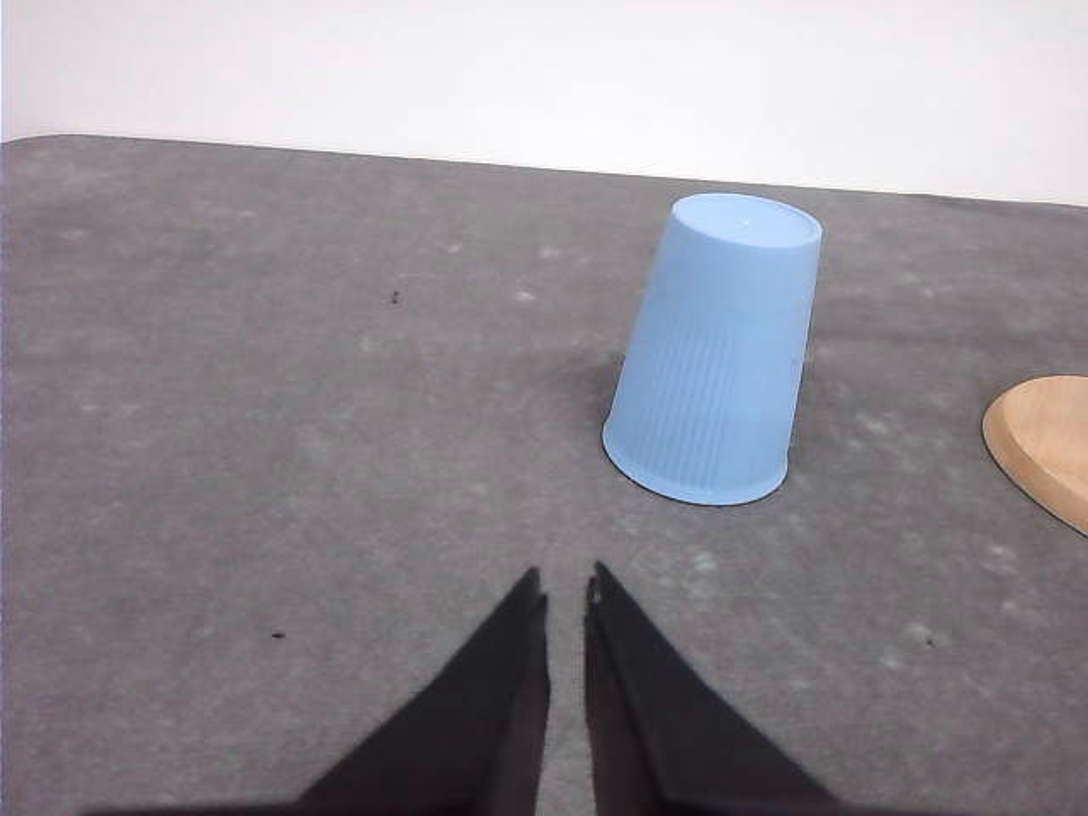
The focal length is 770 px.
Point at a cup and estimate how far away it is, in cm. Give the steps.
Position in the image: (701, 420)
Edges: (686, 500), (735, 194)
Span in pixels = sqrt((735 - 686)^2 + (500 - 194)^2) = 310 px
Real span ≈ 12.5 cm
Depth = focal length * real span / span in pixels = 770 * 12.5 / 310 = 31.0 cm
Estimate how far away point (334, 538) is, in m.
0.29
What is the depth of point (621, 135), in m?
0.68
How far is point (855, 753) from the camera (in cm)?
23.3
